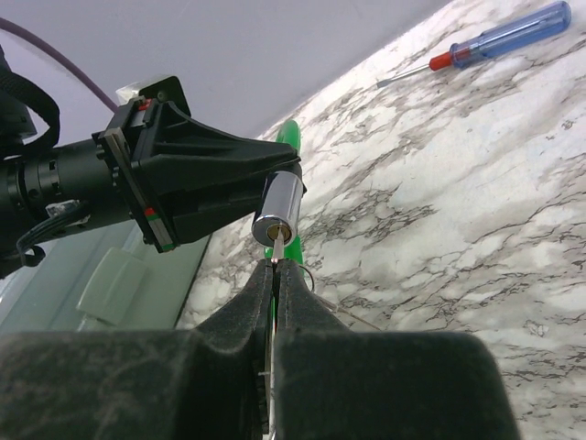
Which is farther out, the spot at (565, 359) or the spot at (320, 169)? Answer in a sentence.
Comparing how far the spot at (565, 359) and the spot at (320, 169) are from the camera, the farther is the spot at (320, 169).
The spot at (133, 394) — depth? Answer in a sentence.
The camera's distance to the spot at (133, 394) comes out to 30 millimeters.
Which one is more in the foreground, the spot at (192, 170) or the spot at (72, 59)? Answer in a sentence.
In the depth comparison of the spot at (192, 170) and the spot at (72, 59), the closer one is the spot at (192, 170).
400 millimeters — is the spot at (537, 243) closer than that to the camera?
yes
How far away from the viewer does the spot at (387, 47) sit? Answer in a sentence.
The spot at (387, 47) is at a depth of 513 millimeters.
